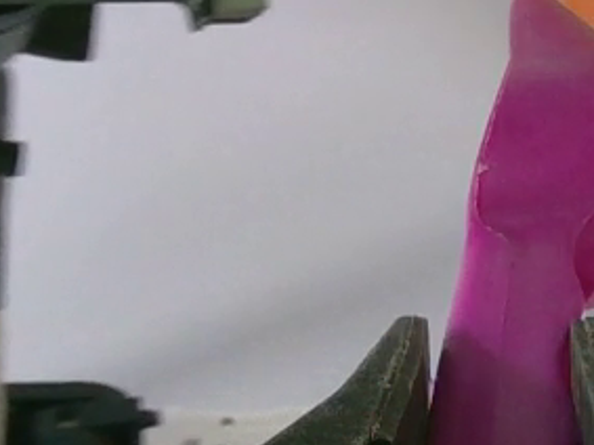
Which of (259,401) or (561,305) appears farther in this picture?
(259,401)

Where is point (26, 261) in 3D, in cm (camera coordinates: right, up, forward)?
(-21.0, -3.2, 79.9)

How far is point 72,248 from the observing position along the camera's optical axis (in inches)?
31.48

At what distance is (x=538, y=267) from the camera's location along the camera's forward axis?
0.491 ft

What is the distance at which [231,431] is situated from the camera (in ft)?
1.652

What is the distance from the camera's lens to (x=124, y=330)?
0.829 m

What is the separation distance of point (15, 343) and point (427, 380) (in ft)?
2.435

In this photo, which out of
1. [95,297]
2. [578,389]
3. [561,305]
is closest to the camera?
[578,389]

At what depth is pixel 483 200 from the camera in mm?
168

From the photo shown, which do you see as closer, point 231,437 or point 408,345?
point 408,345

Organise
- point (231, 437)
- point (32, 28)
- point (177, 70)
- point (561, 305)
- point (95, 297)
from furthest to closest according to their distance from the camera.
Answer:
point (95, 297) > point (177, 70) > point (231, 437) > point (32, 28) > point (561, 305)

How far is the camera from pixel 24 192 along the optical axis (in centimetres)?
77.8

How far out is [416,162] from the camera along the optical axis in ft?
2.622

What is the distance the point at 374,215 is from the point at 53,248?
26.2 cm

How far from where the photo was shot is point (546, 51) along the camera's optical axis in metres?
0.190

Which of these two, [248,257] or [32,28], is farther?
[248,257]

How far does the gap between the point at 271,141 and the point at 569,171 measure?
62.0cm

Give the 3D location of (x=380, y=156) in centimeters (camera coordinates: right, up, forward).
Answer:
(7.4, 5.7, 79.4)

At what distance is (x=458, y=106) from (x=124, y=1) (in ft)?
2.077

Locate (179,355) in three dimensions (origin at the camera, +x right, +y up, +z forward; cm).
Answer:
(-9.8, -11.7, 84.3)

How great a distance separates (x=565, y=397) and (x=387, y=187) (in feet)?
2.255

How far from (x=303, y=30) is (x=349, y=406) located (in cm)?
67.0

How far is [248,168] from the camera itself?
31.03 inches
